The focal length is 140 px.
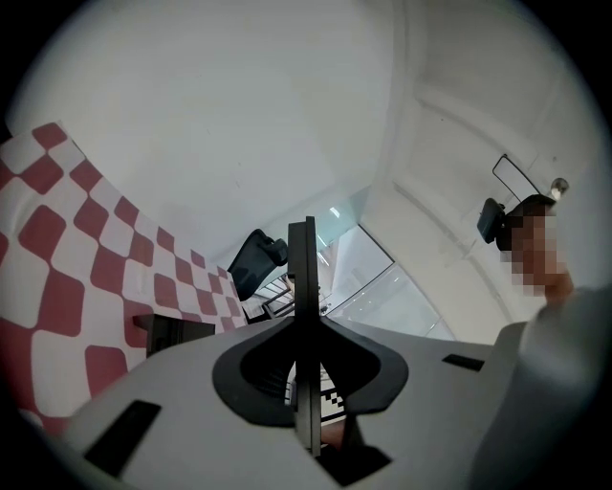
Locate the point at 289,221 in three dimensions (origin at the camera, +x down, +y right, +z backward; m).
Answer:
(-0.252, -0.172, -1.481)

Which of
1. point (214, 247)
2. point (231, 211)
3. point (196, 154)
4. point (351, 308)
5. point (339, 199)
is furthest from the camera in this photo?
point (351, 308)

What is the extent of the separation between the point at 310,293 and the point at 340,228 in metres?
2.14

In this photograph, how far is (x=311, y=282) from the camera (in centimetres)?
10.1

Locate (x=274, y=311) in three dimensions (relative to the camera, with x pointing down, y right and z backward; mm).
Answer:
(1479, -692, -3033)

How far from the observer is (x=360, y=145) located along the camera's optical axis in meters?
1.17

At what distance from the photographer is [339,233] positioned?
7.458 ft

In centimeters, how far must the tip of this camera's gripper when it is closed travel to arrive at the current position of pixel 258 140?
100.2

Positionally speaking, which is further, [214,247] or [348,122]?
[214,247]

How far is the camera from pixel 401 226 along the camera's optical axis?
2.19 metres

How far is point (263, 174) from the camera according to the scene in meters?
0.96

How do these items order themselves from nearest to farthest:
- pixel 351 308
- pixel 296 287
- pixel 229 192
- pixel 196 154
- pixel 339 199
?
pixel 296 287
pixel 196 154
pixel 229 192
pixel 339 199
pixel 351 308

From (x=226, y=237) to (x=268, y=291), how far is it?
2259 mm

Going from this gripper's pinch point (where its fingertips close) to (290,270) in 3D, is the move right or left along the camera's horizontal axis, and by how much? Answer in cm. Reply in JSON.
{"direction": "left", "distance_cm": 1.9}

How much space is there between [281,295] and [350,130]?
2.96m

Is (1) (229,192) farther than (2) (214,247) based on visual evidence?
No

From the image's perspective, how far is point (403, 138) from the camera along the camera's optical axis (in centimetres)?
151.7

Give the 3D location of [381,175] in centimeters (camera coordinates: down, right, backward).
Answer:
(-113.1, 121.2, -203.8)

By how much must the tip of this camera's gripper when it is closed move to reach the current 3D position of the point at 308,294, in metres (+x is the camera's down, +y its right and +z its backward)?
(-0.019, -0.006, 0.010)

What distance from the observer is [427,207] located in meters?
2.04

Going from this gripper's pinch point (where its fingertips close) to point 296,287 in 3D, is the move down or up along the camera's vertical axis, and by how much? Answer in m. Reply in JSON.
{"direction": "up", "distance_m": 0.024}

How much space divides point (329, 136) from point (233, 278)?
129.0cm

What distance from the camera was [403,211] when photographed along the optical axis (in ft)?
7.52

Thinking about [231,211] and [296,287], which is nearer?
[296,287]

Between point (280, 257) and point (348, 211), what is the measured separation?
4.065 ft

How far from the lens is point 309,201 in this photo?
55.31 inches

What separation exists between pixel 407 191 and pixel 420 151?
78.6cm
